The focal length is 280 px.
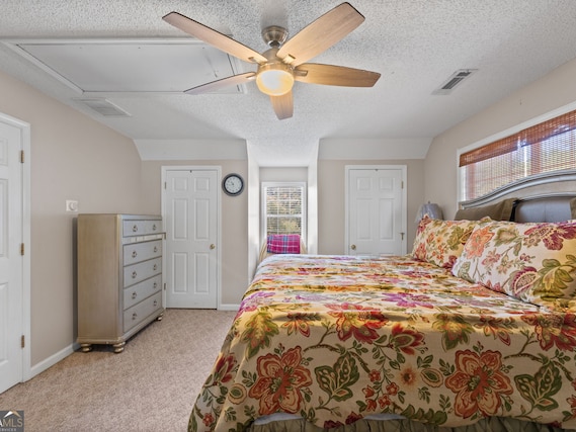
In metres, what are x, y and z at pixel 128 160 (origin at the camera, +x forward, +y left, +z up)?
(3.63, 2.10, 0.73)

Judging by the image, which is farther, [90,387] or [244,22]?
[90,387]

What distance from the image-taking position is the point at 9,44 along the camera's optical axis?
1644 mm

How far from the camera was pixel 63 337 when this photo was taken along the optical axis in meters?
2.54

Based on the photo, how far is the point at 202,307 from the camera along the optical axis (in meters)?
3.92

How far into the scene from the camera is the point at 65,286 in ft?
8.48

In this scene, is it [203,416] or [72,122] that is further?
[72,122]

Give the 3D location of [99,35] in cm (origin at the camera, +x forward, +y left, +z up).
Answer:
(159, 109, 104)

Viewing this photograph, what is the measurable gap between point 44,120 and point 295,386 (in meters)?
2.88

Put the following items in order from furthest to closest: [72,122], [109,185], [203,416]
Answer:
[109,185] > [72,122] > [203,416]

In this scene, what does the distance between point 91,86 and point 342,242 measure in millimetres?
3278

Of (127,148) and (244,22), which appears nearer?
(244,22)

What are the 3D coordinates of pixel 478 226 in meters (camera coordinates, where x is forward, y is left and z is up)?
(1.96, -1.32, -0.07)

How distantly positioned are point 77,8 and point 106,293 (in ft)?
7.53

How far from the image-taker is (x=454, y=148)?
10.8 feet

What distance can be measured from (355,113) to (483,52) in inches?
46.5

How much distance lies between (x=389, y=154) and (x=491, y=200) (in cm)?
159

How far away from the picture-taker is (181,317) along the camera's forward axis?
3.59 metres

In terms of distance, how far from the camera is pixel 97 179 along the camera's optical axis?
3.03 metres

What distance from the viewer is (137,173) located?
385cm

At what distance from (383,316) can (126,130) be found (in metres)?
3.54

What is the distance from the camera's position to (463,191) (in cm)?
315

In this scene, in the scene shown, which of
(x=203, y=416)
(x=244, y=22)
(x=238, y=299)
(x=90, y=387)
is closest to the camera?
(x=203, y=416)
